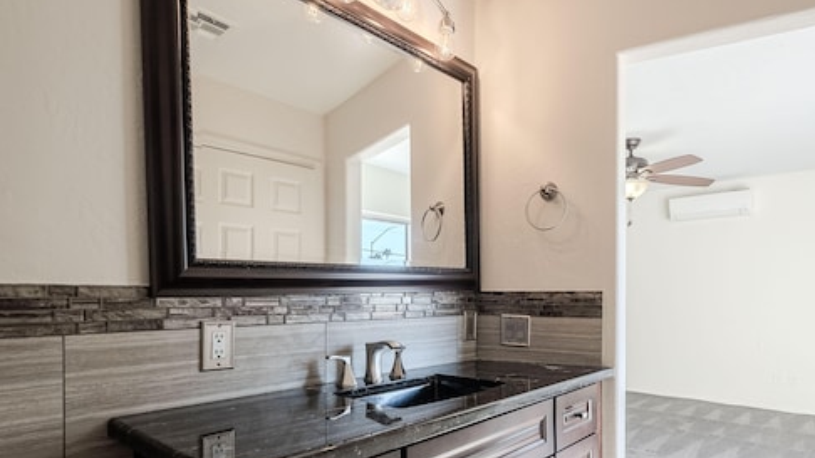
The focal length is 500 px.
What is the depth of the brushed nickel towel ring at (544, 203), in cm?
199.0
